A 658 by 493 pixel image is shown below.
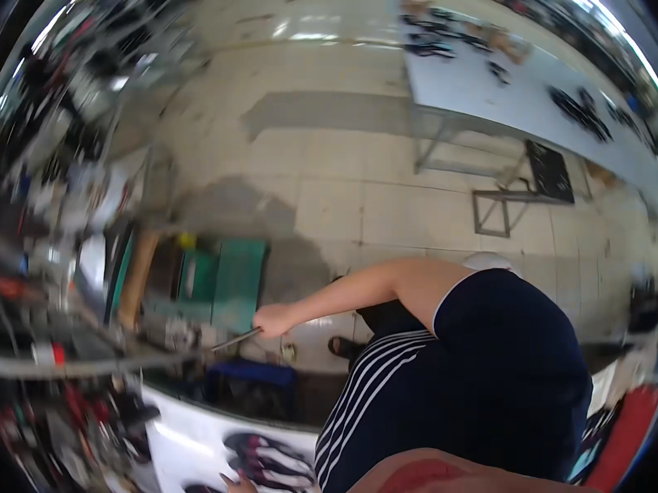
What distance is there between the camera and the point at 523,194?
1.172 metres

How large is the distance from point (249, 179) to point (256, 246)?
0.478 m

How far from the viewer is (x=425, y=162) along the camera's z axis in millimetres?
1391

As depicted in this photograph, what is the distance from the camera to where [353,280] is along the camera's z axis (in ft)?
1.336

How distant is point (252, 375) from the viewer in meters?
1.086

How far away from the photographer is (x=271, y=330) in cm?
46.4

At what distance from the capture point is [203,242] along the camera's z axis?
1.301m

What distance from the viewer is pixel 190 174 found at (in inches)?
57.29

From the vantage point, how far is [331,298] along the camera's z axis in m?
0.423

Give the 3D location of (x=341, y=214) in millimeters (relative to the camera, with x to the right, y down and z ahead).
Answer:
(71, -183, 1439)

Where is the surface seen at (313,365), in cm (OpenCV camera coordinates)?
(-7.9, 64.5, 125.9)

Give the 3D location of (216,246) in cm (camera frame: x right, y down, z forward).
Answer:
(-61.9, 0.5, 129.2)

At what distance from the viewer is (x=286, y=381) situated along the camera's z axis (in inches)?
44.53

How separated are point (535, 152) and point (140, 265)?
1527 mm

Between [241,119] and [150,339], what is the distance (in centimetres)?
173.9
